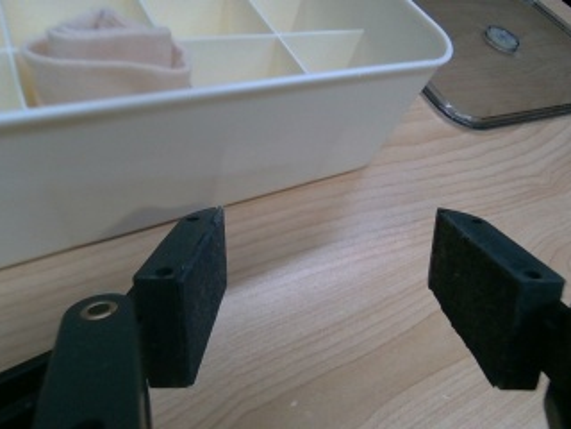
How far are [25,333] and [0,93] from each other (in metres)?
0.09

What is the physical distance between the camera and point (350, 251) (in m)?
0.19

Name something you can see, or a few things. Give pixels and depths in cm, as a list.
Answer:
- box [182,152]: 13.6 cm
- cloth [104,56]: 13.3 cm

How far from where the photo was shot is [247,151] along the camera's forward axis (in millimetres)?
153

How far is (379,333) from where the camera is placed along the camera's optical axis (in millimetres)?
172

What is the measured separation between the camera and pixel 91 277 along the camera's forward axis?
0.15 meters

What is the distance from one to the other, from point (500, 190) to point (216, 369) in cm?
21.0

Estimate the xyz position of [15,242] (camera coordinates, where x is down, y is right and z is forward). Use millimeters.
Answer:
(10, -95, 137)

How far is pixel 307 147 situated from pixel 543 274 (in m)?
0.12

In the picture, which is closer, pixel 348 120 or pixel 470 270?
pixel 470 270

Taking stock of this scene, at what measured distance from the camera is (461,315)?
8.6cm

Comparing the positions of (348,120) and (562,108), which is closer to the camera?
(348,120)

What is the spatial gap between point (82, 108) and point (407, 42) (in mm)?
162

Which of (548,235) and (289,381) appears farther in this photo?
(548,235)

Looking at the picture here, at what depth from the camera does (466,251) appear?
0.08 m

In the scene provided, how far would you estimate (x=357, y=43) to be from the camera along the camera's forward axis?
0.738 ft

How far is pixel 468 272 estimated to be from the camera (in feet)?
0.27

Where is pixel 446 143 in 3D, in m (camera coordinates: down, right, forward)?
(-0.049, 0.111, 0.264)
